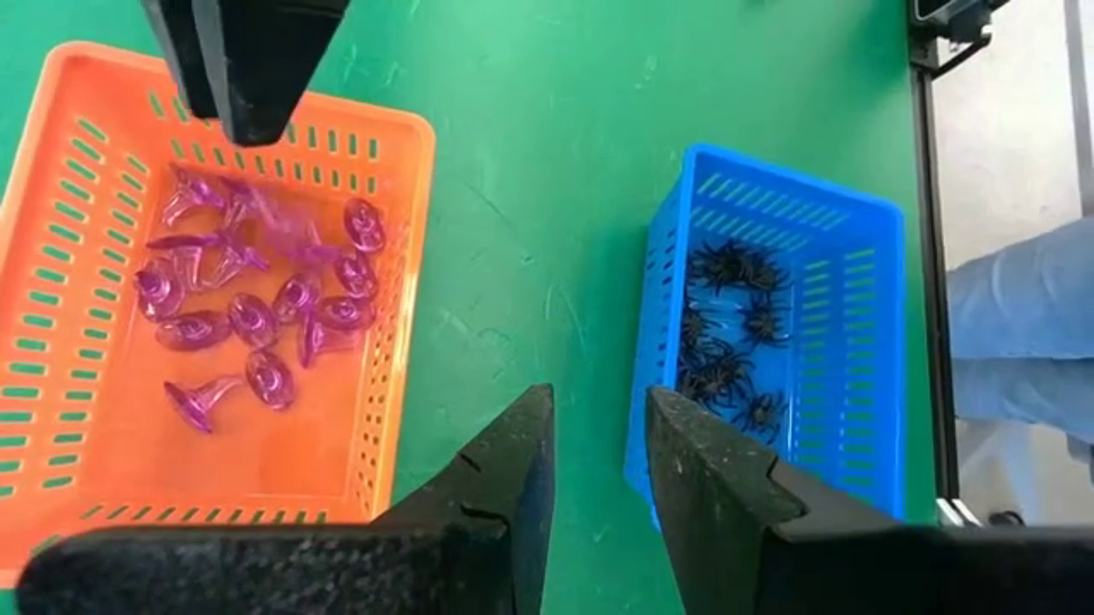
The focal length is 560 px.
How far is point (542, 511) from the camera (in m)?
0.08
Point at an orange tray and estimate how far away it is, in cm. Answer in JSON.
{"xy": [108, 463], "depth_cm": 19.3}
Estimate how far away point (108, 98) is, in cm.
17.7
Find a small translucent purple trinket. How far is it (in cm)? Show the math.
Location: (192, 400)
Opposite edges: (203, 385), (209, 433)
Size in pixels = √((209 - 203)² + (433 - 385)²) = 48 px
Real size ≈ 1.8 cm
Distance from the camera = focal length · real size / size in pixels = 560 · 1.8 / 48 = 21.0 cm
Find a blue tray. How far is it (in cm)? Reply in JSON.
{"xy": [826, 229], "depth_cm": 26.6}
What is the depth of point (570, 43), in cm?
28.2
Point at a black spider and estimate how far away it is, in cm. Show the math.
Location: (761, 325)
Opposite edges: (758, 295), (768, 344)
Size in pixels = √((768 - 758)² + (344 - 295)²) = 50 px
Real size ≈ 2.5 cm
Distance from the camera = focal length · real size / size in pixels = 560 · 2.5 / 50 = 28.0 cm
